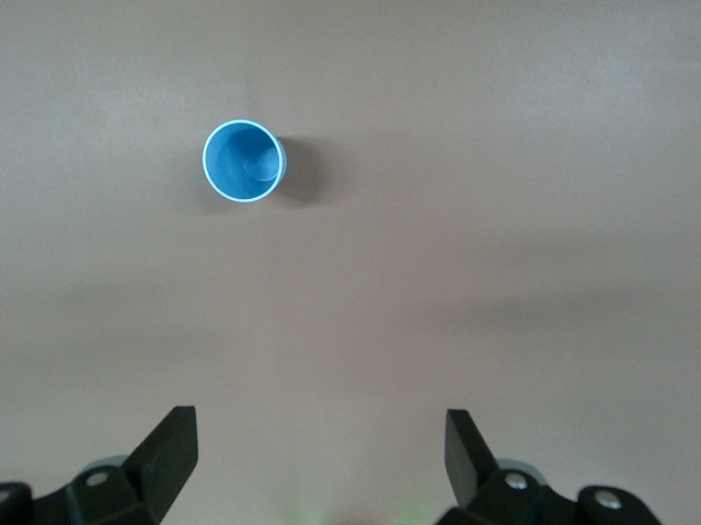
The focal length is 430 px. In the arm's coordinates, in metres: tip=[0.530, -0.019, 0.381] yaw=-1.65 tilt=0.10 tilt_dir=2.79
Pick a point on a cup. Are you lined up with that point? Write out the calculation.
Cup: at (244, 159)
Where the gripper would land: (349, 247)
Gap right in the picture ≈ -0.123 m
Gap up in the picture ≈ 0.111 m
Picture right, in the arm's axes = (cos(yaw), sin(yaw)) = (cos(-1.65), sin(-1.65)) = (-0.079, -0.997)
Picture up, in the arm's axes = (-sin(yaw), cos(yaw)) = (0.997, -0.079)
Move = gap right * picture right + gap up * picture up = -0.123 * (-0.079, -0.997) + 0.111 * (0.997, -0.079) = (0.120, 0.114) m
Goal = tip + move = (0.530, -0.019) + (0.120, 0.114) = (0.650, 0.095) m
Distance to move = sqrt(0.120^2 + 0.114^2) = 0.166 m
Lined up (within 0.02 m)? 0.166 >= 0.02, so no
